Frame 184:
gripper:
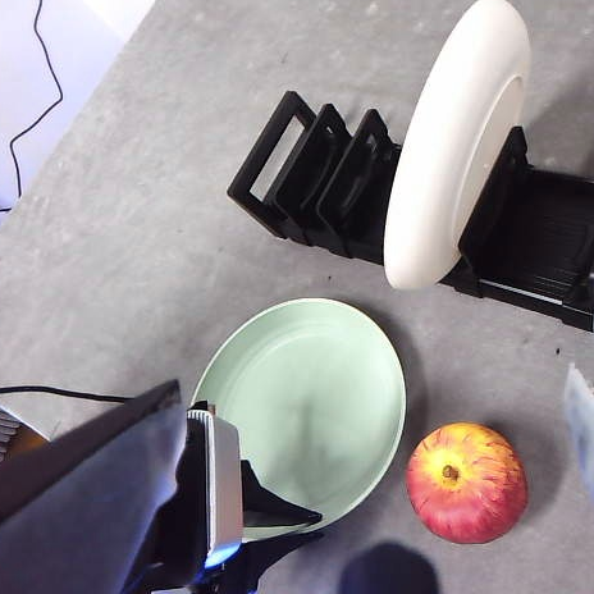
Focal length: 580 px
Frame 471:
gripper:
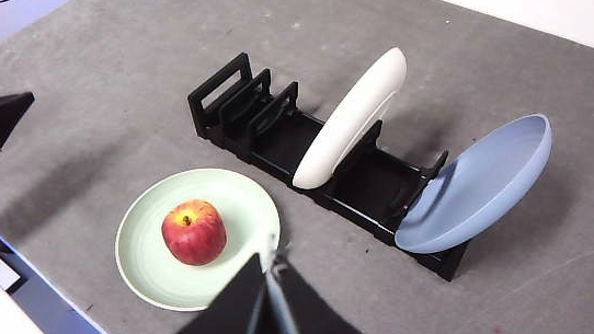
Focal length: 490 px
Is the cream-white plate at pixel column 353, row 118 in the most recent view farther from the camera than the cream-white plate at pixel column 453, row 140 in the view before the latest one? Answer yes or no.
yes
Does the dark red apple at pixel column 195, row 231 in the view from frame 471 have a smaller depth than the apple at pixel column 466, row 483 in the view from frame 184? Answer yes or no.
no
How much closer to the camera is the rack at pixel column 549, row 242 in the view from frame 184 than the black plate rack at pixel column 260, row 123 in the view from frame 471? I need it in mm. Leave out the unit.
210
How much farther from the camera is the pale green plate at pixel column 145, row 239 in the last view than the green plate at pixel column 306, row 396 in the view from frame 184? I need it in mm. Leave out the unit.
133
